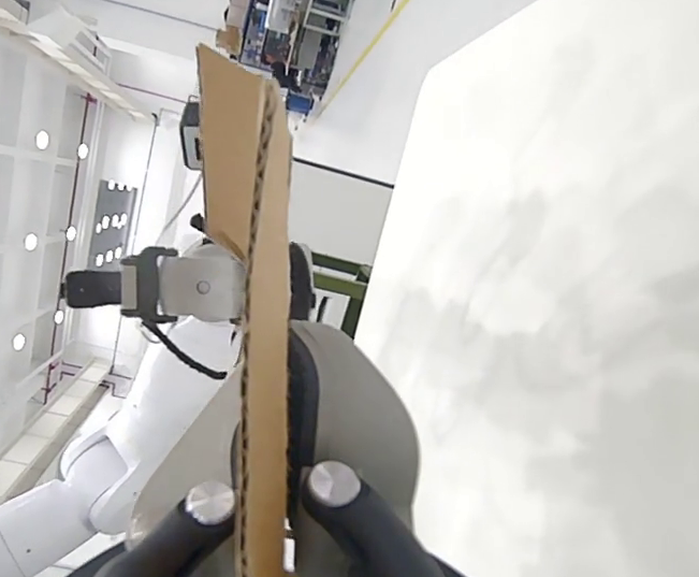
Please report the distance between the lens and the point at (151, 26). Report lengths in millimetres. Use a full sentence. From where the picture was taken, the point at (151, 26) is about 4946 millimetres away.
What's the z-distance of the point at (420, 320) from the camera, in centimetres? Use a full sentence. The point at (420, 320) appears at a camera distance of 51.3 centimetres.
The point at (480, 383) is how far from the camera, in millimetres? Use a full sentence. The point at (480, 383) sits 383 millimetres from the camera.
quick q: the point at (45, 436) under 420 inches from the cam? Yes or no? Yes.
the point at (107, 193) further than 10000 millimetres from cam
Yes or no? No.
